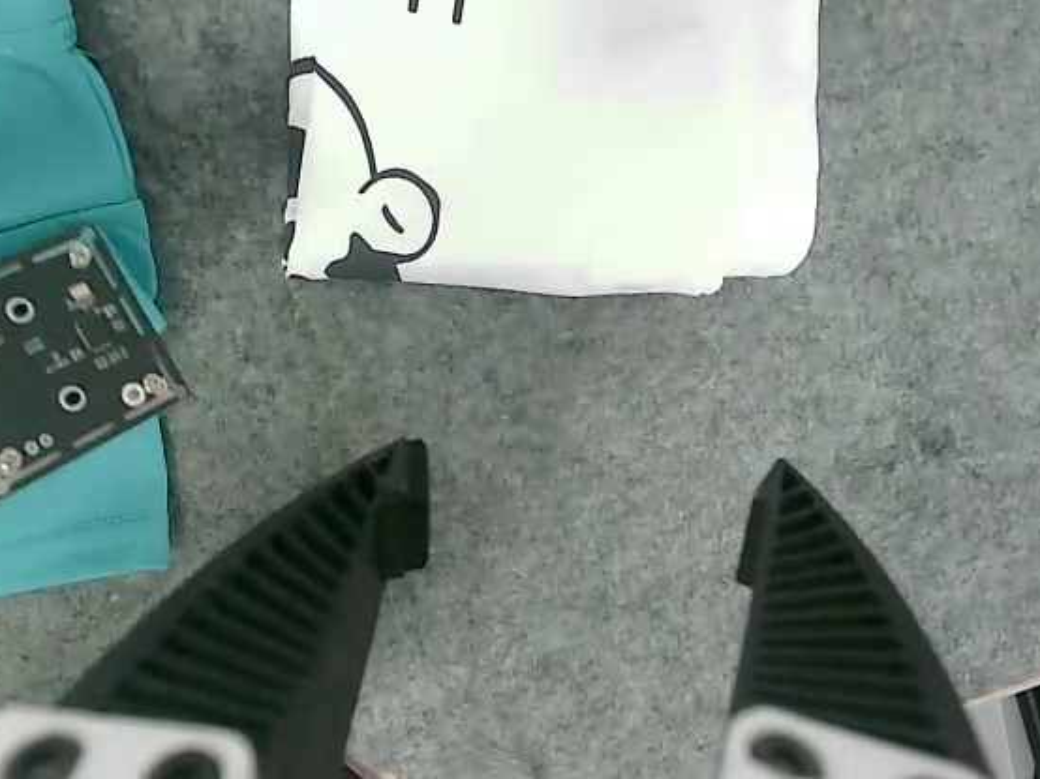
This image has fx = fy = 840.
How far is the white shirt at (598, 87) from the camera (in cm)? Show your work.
Physical size ≈ 15.9 cm
Endpoints: (286, 87), (817, 87)
Size in pixels = 817 - 286 = 531 px
Distance from the camera = focal length × physical size / size in pixels = 840 × 15.9 / 531 = 25.2 cm
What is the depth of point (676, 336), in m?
0.285
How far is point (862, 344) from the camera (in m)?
0.294
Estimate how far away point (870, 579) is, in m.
0.098
